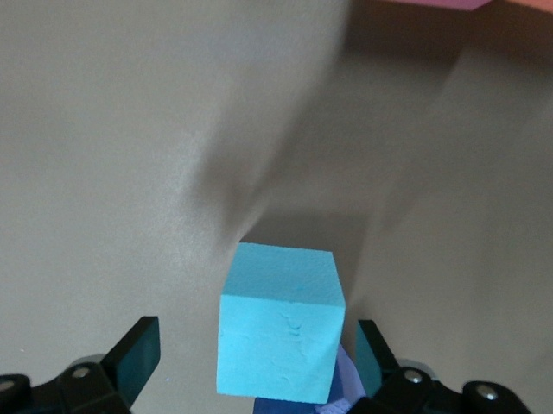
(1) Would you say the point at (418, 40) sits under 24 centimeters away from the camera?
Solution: yes
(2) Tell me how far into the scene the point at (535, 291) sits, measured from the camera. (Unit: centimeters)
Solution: 21.4 centimeters
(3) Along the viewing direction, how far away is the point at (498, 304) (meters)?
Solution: 0.217 meters
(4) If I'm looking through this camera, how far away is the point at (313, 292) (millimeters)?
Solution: 160 millimeters
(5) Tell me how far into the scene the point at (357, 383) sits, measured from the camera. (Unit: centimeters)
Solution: 20.0 centimeters
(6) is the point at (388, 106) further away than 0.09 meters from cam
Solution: yes
